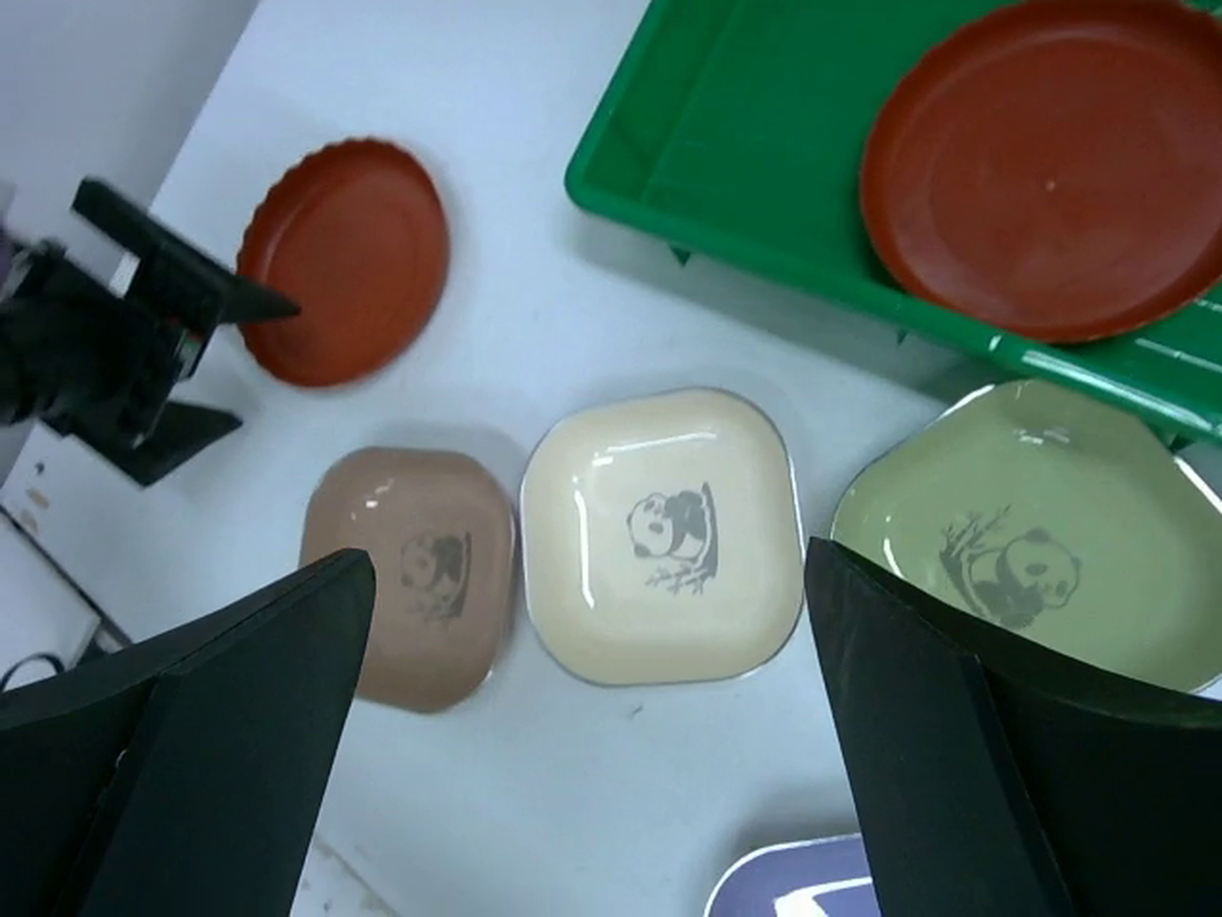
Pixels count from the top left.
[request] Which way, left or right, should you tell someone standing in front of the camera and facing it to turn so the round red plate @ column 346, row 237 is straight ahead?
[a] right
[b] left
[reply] [a] right
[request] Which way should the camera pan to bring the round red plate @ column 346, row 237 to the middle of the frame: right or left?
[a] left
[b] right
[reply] [a] left
